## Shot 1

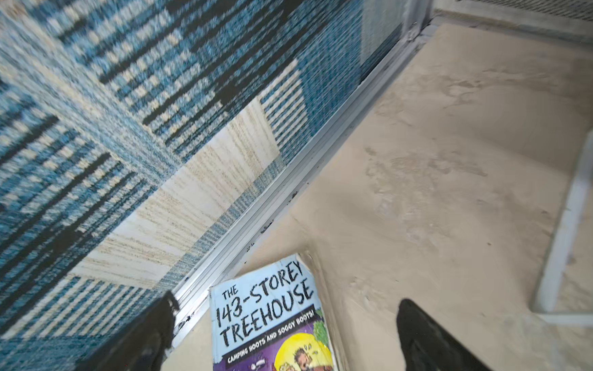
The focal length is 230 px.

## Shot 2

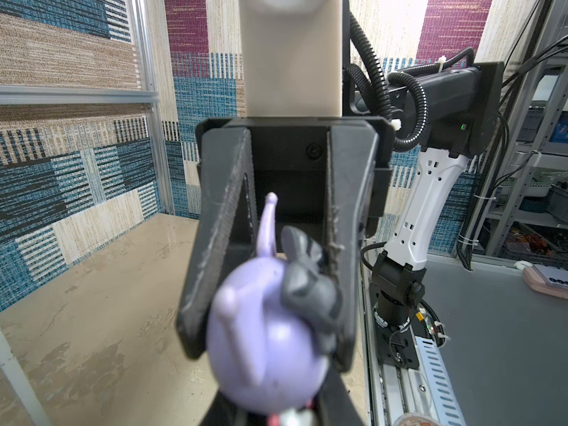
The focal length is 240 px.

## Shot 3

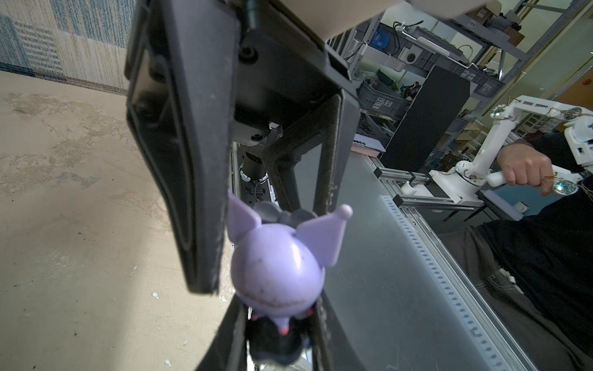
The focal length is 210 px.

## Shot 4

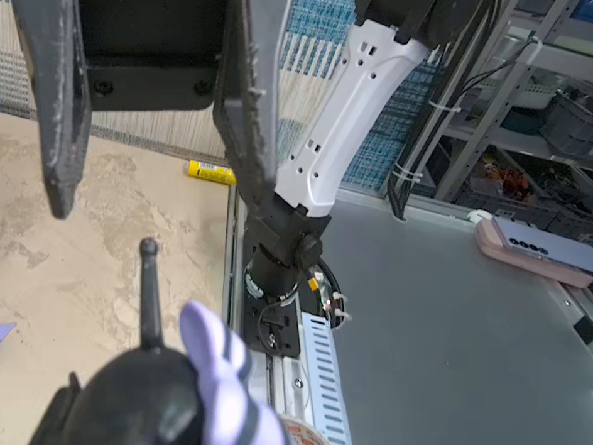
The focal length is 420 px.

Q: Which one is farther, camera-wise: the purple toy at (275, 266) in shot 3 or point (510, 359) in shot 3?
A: point (510, 359) in shot 3
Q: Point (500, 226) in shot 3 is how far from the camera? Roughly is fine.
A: 71 cm
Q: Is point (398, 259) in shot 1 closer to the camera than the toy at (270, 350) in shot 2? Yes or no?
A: no
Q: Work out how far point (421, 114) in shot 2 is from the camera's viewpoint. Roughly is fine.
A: 22 cm
